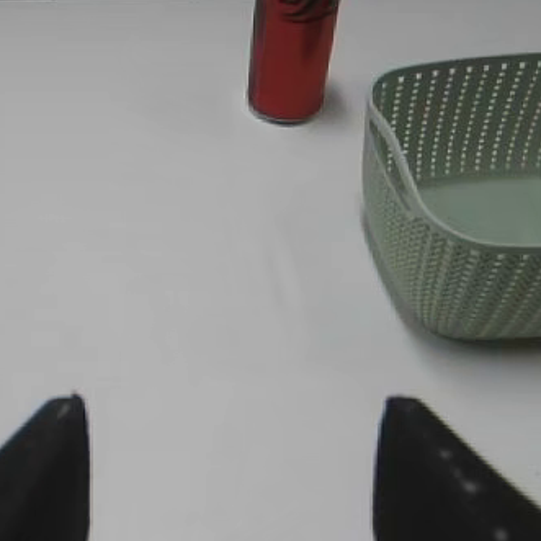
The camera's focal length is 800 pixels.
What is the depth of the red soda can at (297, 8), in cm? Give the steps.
Actual size: about 5.1 cm
Opposite edges: (256, 3), (337, 13)
Size in pixels = sqrt((337 - 256)^2 + (13 - 3)^2) = 82 px
Distance = focal length * actual size / size in pixels = 800 * 5.1 / 82 = 49.8 cm
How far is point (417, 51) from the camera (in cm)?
60.9
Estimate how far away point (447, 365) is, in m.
0.409
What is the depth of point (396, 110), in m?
0.479
